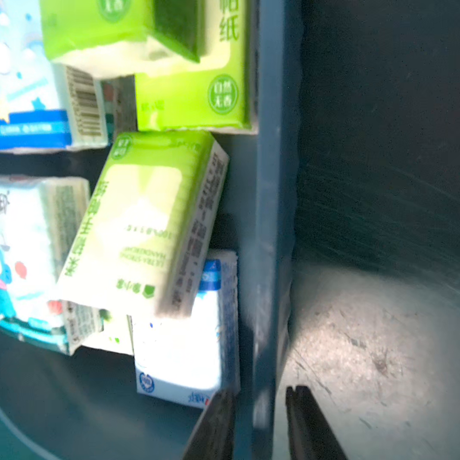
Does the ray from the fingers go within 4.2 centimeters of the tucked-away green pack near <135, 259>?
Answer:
No
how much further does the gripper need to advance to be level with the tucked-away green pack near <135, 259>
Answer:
About 28 millimeters along the axis.
